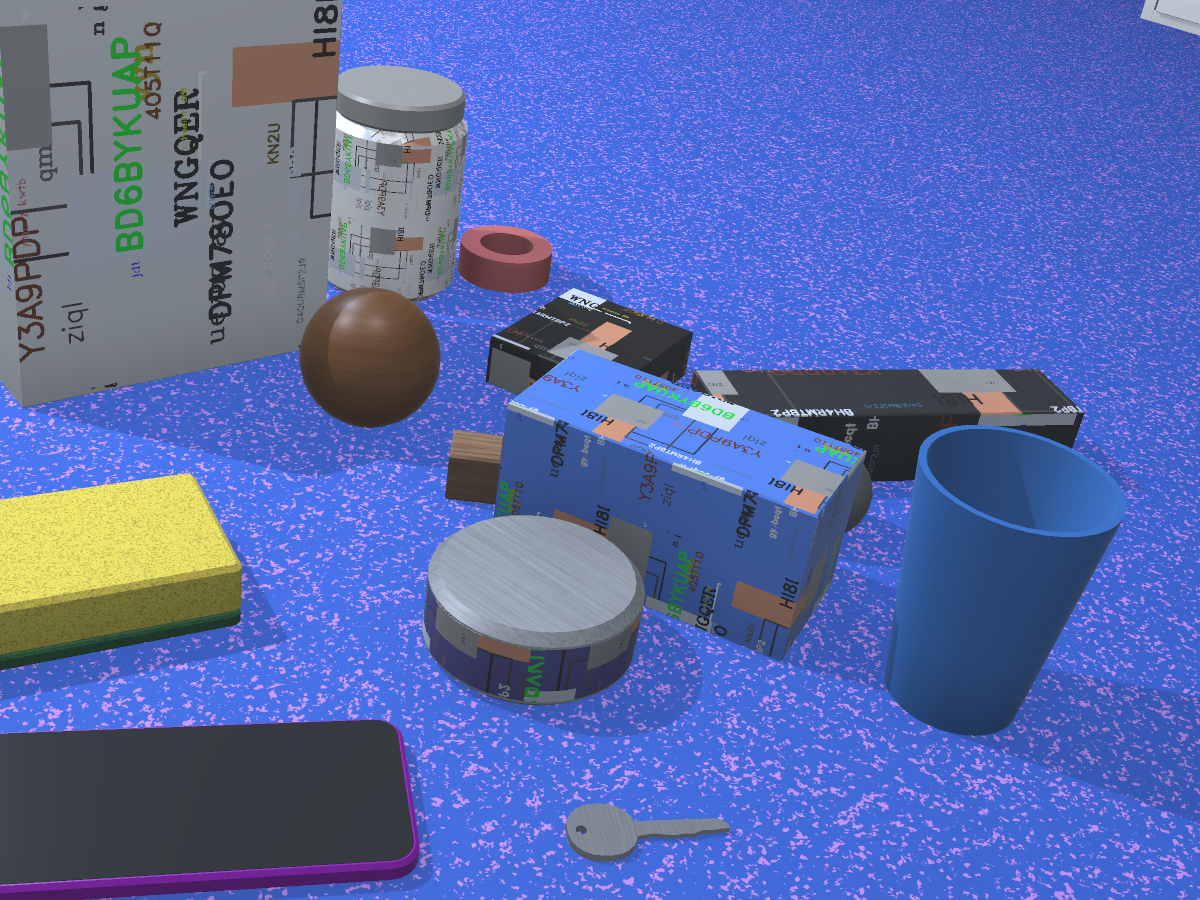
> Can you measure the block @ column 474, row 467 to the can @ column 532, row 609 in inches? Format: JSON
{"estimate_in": 5.0}
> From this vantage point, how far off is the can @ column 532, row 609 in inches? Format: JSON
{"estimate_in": 22.0}
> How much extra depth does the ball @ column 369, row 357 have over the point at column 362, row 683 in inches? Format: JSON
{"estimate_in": 4.7}
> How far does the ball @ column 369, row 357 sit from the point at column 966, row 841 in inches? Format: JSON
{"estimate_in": 13.1}
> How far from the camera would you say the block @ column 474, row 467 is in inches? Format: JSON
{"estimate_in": 26.4}
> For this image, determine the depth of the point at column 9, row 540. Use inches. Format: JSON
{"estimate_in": 22.1}
